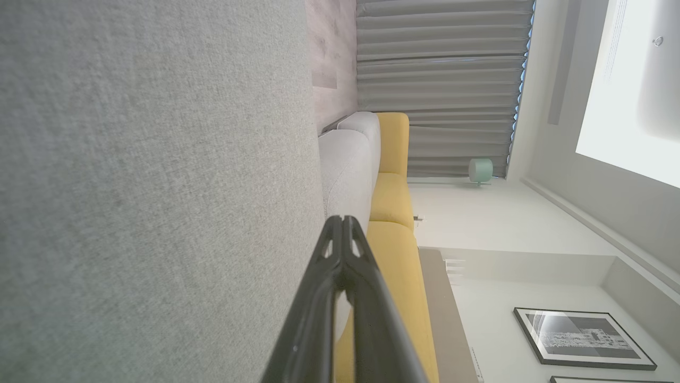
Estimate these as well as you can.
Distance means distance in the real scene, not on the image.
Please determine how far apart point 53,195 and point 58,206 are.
0.4 centimeters
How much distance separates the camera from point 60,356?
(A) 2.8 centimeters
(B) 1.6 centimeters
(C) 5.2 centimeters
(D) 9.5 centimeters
(D) 9.5 centimeters
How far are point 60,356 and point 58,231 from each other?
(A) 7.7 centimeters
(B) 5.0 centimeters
(B) 5.0 centimeters
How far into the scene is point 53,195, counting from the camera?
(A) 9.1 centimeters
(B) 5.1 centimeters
(A) 9.1 centimeters
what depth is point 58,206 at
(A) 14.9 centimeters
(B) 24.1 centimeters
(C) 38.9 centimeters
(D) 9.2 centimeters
(D) 9.2 centimeters
